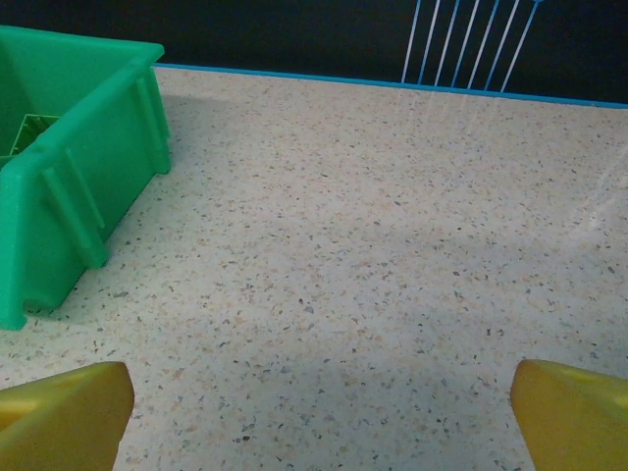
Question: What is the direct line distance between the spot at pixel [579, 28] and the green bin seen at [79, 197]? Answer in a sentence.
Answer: In the real scene, the spot at pixel [579, 28] and the green bin seen at [79, 197] are separated by 46.2 centimetres, point to point.

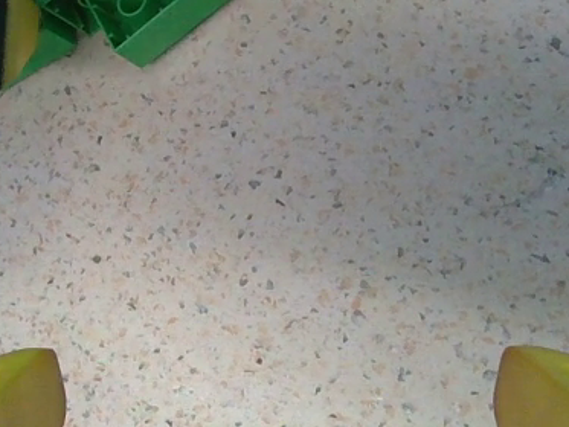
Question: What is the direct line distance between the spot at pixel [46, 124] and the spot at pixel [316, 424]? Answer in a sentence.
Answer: In the real scene, the spot at pixel [46, 124] and the spot at pixel [316, 424] are separated by 16.3 centimetres, point to point.

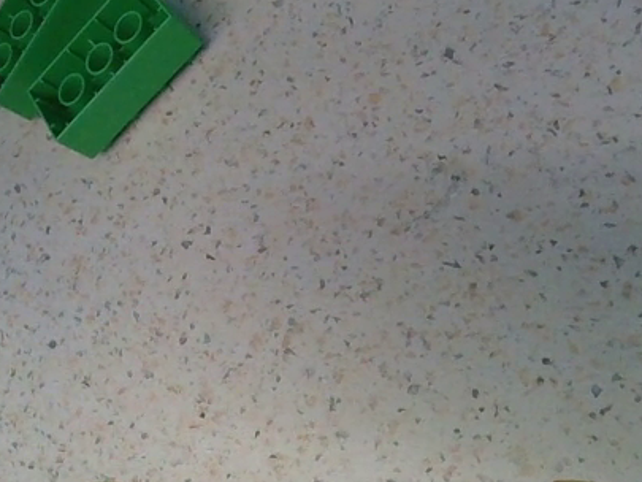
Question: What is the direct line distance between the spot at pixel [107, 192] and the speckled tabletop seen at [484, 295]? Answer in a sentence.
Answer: In the real scene, the spot at pixel [107, 192] and the speckled tabletop seen at [484, 295] are separated by 15.4 centimetres, point to point.

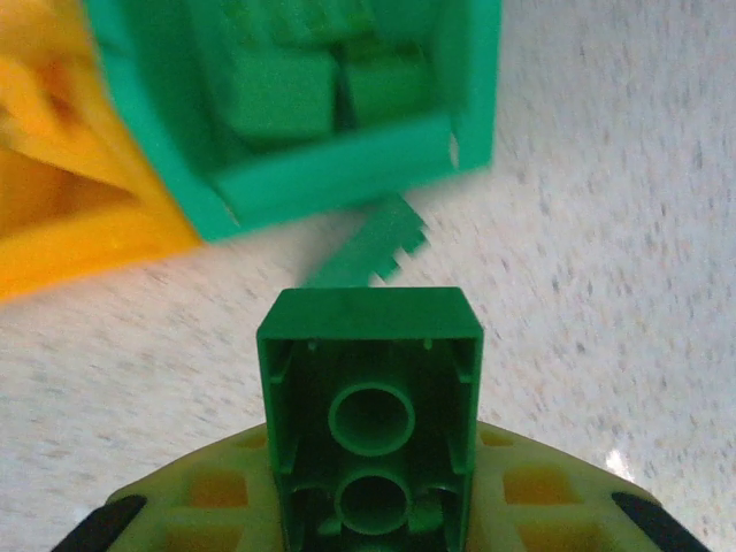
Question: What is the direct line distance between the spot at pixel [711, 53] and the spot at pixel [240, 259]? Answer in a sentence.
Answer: In the real scene, the spot at pixel [711, 53] and the spot at pixel [240, 259] are separated by 23.8 centimetres, point to point.

